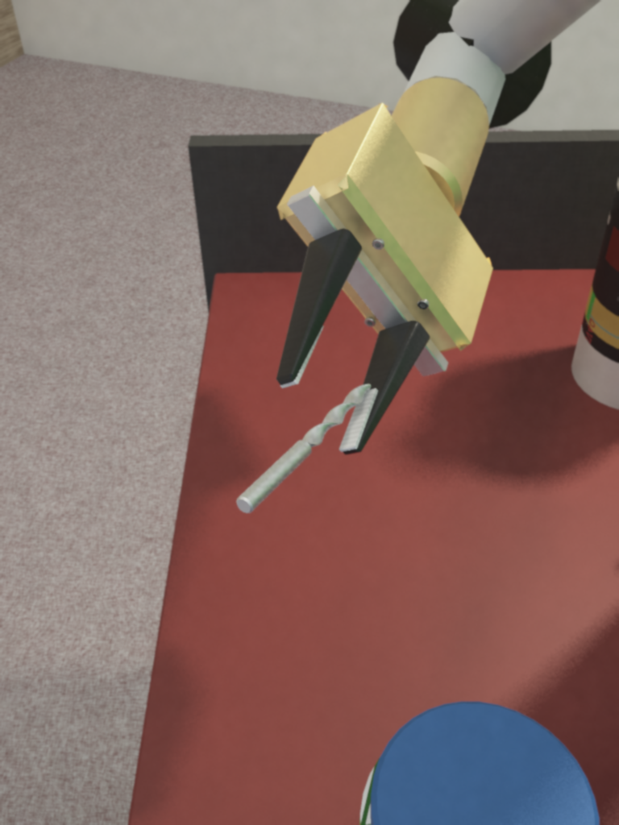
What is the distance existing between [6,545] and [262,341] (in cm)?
123.1

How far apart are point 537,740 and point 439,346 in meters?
0.163

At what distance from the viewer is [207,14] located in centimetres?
327.9

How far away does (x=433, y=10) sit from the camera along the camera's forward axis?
45.6 centimetres

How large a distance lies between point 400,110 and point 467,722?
27.5 cm

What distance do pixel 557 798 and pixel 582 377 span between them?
1.280 ft

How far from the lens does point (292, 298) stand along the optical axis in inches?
28.88

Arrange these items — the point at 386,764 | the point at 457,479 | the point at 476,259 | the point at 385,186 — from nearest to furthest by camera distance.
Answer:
the point at 386,764
the point at 385,186
the point at 476,259
the point at 457,479

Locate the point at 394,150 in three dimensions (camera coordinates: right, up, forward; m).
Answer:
(0.035, 0.109, 0.350)

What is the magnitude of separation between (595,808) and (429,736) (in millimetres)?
62

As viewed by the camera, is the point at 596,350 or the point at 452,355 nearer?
the point at 596,350

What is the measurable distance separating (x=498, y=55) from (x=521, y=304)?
319 millimetres

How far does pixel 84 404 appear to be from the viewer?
6.686 feet

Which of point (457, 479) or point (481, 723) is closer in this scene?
point (481, 723)

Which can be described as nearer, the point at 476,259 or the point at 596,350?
the point at 476,259

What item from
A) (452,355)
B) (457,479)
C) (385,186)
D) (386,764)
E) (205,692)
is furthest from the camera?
(452,355)

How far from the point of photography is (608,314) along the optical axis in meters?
0.587

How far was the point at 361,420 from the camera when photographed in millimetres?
324

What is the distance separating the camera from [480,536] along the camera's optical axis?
53.9 cm

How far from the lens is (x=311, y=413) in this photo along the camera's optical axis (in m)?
0.626

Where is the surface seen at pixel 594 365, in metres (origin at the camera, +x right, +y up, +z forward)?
(0.208, 0.034, 0.618)

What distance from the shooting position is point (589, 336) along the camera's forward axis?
2.017 ft

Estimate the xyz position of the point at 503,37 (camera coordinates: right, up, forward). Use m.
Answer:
(0.095, 0.184, 0.414)
